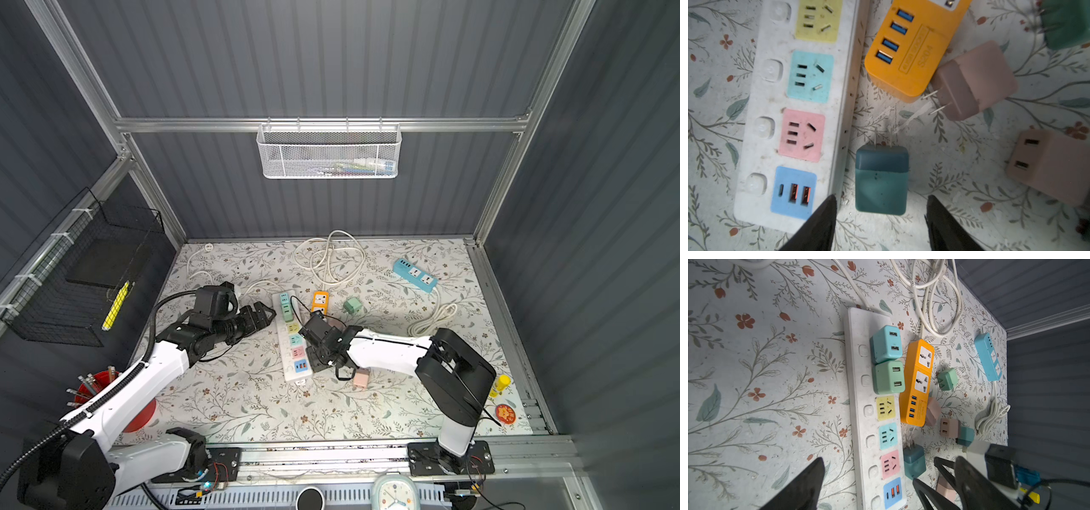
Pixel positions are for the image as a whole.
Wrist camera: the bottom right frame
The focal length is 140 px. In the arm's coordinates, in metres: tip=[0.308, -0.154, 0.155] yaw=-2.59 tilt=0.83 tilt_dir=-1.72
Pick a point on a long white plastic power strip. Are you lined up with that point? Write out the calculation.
Long white plastic power strip: pixel (859, 380)
Where the gripper would land, going straight down: (835, 431)
Gap right in the image ≈ 0.022 m
Gap up in the image ≈ 0.069 m
Image right, in the arm's axes = (cos(yaw), sin(yaw)) = (cos(-2.59), sin(-2.59)) = (-0.852, -0.524)
Image up, in the arm's axes = (-sin(yaw), cos(yaw)) = (0.524, -0.852)
Move = gap right × image right + gap up × image up = 0.022 × (-0.852, -0.524) + 0.069 × (0.524, -0.852) = (0.017, -0.070) m
New position = tip + move = (0.308, -0.154) + (0.017, -0.070) = (0.325, -0.224) m
Length of the move = √(0.017² + (-0.070)²) = 0.072 m
Lined up (within 0.02 m)? 0.072 ≥ 0.02, so no
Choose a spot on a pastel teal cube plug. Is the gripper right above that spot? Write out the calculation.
Pastel teal cube plug: pixel (886, 343)
Where the gripper would land, going straight down: (835, 431)
Gap right in the image ≈ 0.039 m
Gap up in the image ≈ 0.110 m
Image right, in the arm's axes = (cos(yaw), sin(yaw)) = (cos(-2.59), sin(-2.59)) = (-0.852, -0.524)
Image up, in the arm's axes = (-sin(yaw), cos(yaw)) = (0.524, -0.852)
Move = gap right × image right + gap up × image up = 0.039 × (-0.852, -0.524) + 0.110 × (0.524, -0.852) = (0.024, -0.114) m
New position = tip + move = (0.308, -0.154) + (0.024, -0.114) = (0.332, -0.268) m
Length of the move = √(0.024² + (-0.114)²) = 0.116 m
Lined up (within 0.02 m)? 0.116 ≥ 0.02, so no
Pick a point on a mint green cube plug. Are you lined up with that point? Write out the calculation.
Mint green cube plug: pixel (888, 378)
Where the gripper would land, going straight down: (835, 431)
Gap right in the image ≈ 0.045 m
Gap up in the image ≈ 0.069 m
Image right, in the arm's axes = (cos(yaw), sin(yaw)) = (cos(-2.59), sin(-2.59)) = (-0.852, -0.524)
Image up, in the arm's axes = (-sin(yaw), cos(yaw)) = (0.524, -0.852)
Move = gap right × image right + gap up × image up = 0.045 × (-0.852, -0.524) + 0.069 × (0.524, -0.852) = (-0.002, -0.082) m
New position = tip + move = (0.308, -0.154) + (-0.002, -0.082) = (0.306, -0.236) m
Length of the move = √((-0.002)² + (-0.082)²) = 0.082 m
Lined up (within 0.02 m)? 0.082 ≥ 0.02, so no
